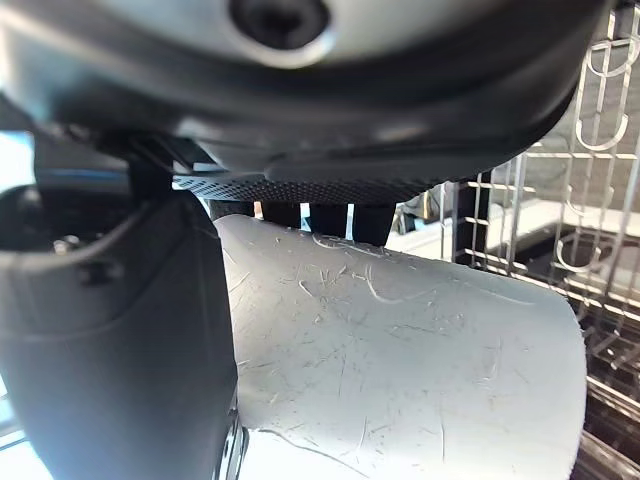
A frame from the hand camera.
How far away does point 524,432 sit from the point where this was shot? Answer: 7.1 centimeters.
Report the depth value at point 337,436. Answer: 7.1 centimeters.
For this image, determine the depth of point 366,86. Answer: 4.7 centimeters.
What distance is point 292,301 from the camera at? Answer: 8.8 centimeters.
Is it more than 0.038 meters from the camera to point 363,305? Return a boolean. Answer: True
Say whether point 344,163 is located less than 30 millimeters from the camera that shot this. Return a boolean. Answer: False
